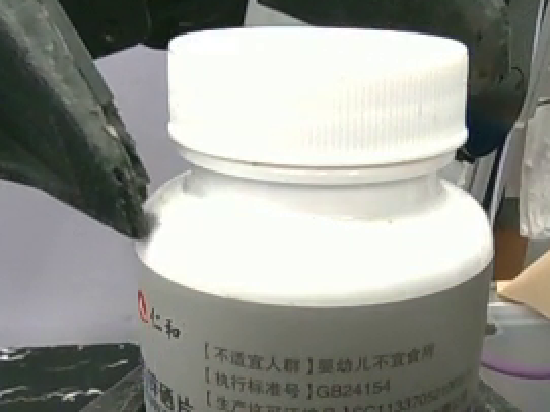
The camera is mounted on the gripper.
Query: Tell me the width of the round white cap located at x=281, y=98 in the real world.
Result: From the image, the width of the round white cap located at x=281, y=98 is estimated at 17mm.
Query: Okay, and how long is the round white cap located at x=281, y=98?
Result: The object referred to as the round white cap located at x=281, y=98 is roughly 37mm long.
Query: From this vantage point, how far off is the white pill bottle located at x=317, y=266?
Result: The camera is separated from the white pill bottle located at x=317, y=266 by 92mm.
